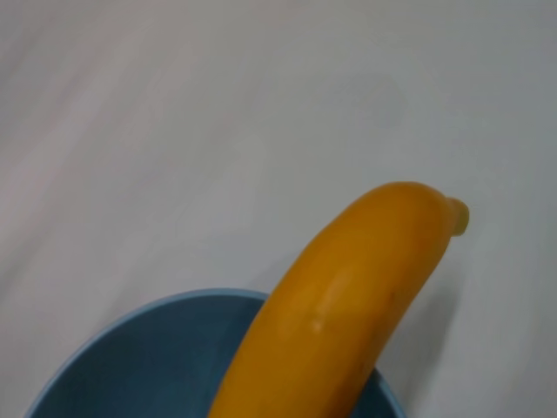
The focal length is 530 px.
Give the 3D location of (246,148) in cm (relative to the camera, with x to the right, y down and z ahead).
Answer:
(-2.3, -3.8, 32.3)

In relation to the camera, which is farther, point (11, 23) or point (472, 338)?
point (11, 23)

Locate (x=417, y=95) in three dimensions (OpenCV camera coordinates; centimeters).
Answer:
(8.0, -6.9, 31.9)

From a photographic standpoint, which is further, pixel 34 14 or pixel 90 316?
pixel 34 14

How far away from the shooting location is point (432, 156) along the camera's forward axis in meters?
0.297

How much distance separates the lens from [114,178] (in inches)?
12.93

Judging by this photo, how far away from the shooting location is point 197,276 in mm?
288

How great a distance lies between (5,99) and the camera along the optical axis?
377 mm

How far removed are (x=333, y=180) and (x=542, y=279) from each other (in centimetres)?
11.8

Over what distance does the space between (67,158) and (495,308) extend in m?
0.269

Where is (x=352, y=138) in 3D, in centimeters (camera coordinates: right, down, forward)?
(4.0, -4.2, 31.3)

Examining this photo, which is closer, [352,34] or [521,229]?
[521,229]

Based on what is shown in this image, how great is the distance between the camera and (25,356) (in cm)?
28.3

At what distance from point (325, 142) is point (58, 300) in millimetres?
176

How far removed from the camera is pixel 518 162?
0.285 metres

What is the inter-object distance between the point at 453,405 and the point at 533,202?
4.37 inches

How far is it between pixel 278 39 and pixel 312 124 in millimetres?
77

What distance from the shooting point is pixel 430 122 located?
30.8 centimetres

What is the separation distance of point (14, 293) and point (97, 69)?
0.543ft

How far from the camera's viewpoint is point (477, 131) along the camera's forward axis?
0.980ft

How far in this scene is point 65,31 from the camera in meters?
0.401
